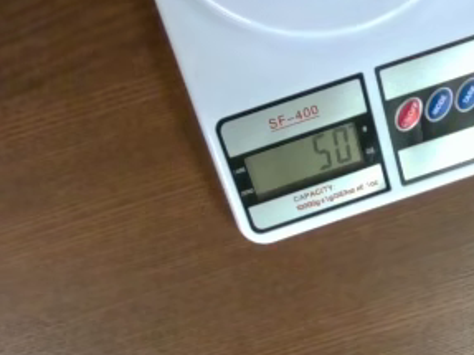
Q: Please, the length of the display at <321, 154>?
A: 5.2 centimetres
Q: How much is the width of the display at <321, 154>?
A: 1.9 centimetres
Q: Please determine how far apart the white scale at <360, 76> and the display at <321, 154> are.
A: 3.8 centimetres
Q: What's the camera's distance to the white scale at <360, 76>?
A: 23.4 centimetres
